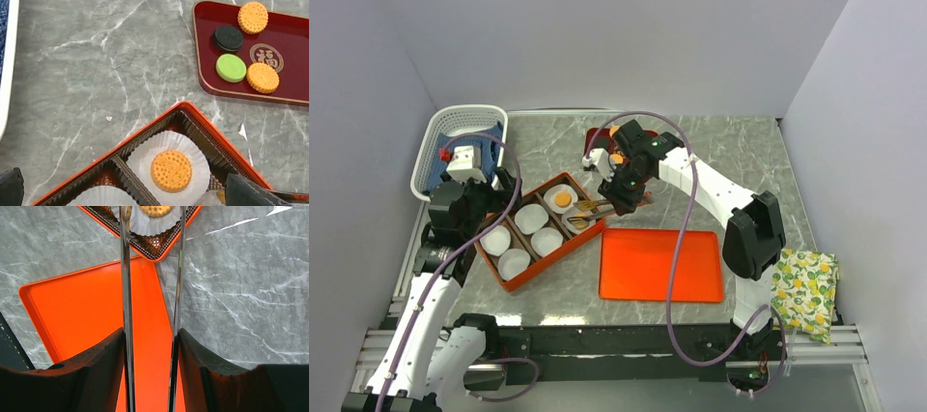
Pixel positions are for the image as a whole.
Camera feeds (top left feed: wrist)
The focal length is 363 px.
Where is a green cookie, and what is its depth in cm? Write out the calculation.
Position in the image: (231, 67)
Edge pixels: (216, 61), (244, 74)
Apparent span = sqrt((244 - 216)^2 + (74 - 61)^2) = 31 px
Actual span ≈ 4.4 cm
Distance = focal length * actual span / apparent span = 363 * 4.4 / 31 = 51.5 cm
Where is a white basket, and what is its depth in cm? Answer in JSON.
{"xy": [8, 53], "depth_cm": 35.1}
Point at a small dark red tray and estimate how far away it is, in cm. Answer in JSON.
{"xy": [300, 61], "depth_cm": 55.6}
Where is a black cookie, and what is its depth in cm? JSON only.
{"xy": [228, 38], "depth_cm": 52.9}
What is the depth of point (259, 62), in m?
0.52
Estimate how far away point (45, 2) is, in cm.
50.4
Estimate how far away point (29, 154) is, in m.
0.40
